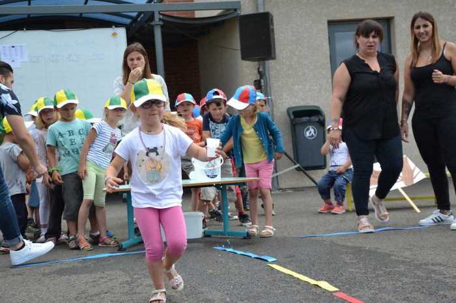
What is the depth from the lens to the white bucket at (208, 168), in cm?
668.4
